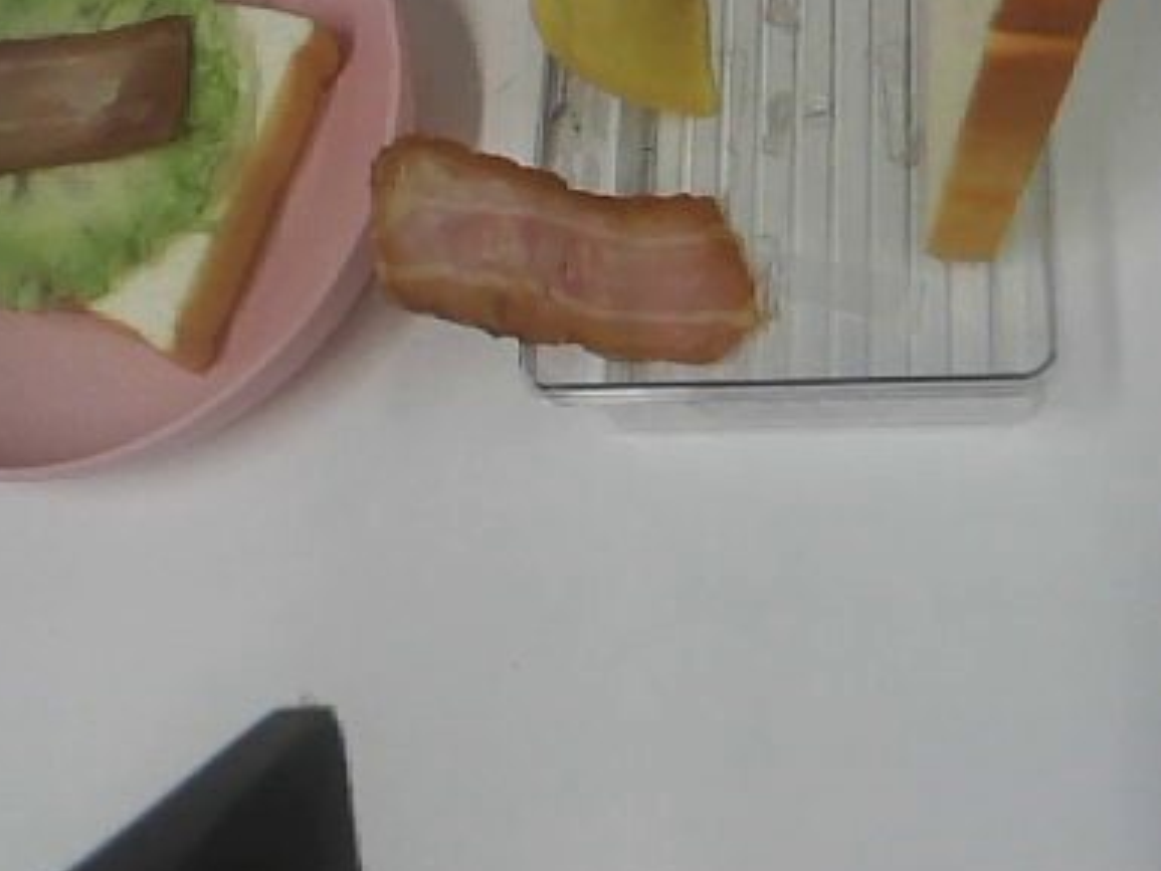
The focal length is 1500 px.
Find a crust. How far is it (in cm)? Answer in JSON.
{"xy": [284, 125], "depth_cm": 44.0}
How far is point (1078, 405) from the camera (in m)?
0.391
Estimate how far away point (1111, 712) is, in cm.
36.7
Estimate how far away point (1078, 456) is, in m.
0.387
